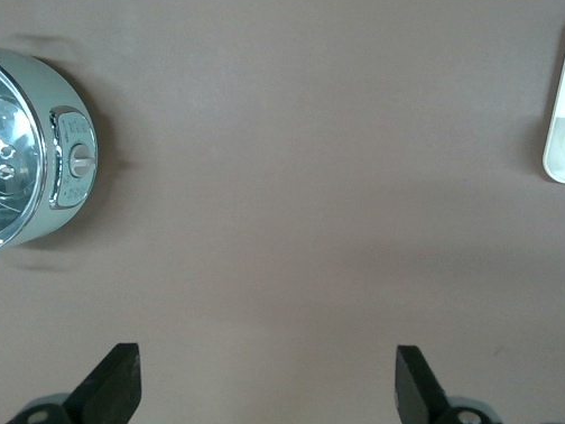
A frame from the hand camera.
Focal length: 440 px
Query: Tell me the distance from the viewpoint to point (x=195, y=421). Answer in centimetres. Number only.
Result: 66.8
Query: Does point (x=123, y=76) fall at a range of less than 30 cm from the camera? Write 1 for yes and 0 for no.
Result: 0
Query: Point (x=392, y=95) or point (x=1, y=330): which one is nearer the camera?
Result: point (x=392, y=95)
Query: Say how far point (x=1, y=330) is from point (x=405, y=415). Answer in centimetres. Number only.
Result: 70.5
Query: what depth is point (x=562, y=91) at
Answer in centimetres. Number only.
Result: 54.6
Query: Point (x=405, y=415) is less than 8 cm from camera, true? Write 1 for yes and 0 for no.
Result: 0
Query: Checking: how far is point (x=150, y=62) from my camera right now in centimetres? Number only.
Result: 57.4
